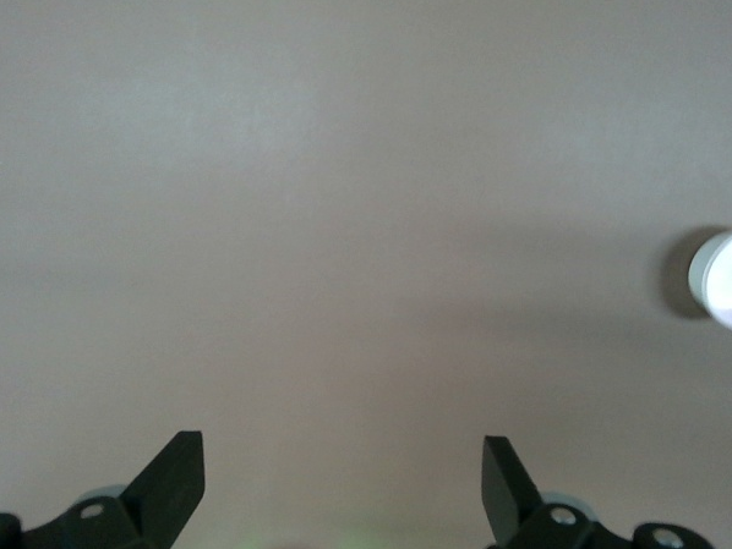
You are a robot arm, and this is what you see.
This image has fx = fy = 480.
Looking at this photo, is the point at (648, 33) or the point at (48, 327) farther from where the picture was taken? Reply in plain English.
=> Farther: the point at (48, 327)
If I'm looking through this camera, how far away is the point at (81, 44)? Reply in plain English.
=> 54.1 centimetres or so.
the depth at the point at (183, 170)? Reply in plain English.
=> I'd estimate 56.6 centimetres.
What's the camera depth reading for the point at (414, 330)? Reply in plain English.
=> Roughly 59.8 centimetres from the viewpoint.
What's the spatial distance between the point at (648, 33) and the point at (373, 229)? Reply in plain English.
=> ~37.5 centimetres
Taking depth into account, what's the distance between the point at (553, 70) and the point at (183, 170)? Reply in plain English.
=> The distance is about 44.3 centimetres.
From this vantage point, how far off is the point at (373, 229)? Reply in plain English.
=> It's about 57.4 centimetres away.
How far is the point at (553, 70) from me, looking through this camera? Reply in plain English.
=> About 53.4 centimetres from the camera.
